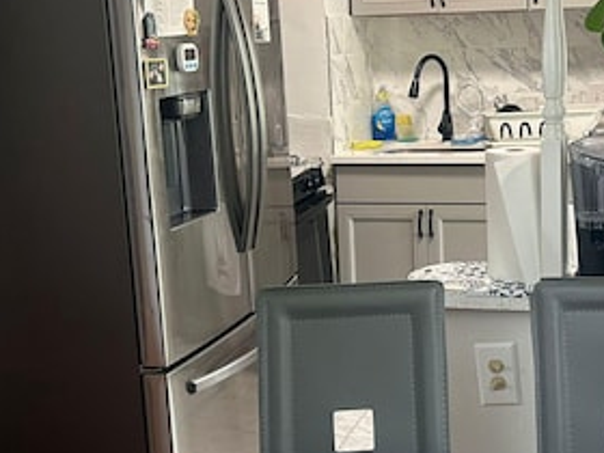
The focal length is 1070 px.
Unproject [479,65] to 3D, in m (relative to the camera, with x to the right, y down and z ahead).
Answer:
(0.80, -0.72, 4.71)

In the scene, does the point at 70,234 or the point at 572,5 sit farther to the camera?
the point at 572,5

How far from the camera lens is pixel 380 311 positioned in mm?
1719

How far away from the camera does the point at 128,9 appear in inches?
93.3

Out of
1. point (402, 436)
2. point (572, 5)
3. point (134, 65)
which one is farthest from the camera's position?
point (572, 5)

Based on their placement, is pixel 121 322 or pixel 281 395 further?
pixel 121 322

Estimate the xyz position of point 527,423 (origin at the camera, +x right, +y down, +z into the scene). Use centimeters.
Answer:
(46, 40, 216)

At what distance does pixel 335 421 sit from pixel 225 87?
1222mm

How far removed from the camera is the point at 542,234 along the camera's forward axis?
2.05m

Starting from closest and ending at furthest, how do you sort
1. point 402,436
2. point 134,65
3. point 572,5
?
1. point 402,436
2. point 134,65
3. point 572,5

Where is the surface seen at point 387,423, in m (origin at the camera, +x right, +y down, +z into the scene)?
(0.14, 0.31, 1.71)

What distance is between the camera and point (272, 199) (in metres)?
3.06

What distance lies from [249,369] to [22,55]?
1004 millimetres

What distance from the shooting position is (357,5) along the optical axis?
4.51m

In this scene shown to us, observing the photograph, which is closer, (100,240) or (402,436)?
(402,436)

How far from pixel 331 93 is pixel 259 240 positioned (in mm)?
1605

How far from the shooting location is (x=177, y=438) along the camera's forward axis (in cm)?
258

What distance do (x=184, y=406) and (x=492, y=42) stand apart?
8.77ft

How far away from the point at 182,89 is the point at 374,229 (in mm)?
1882

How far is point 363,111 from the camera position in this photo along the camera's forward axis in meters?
4.72

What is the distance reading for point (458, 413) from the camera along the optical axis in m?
2.22

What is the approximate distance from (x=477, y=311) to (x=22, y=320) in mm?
1091

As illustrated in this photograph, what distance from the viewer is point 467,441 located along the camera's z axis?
2215 millimetres
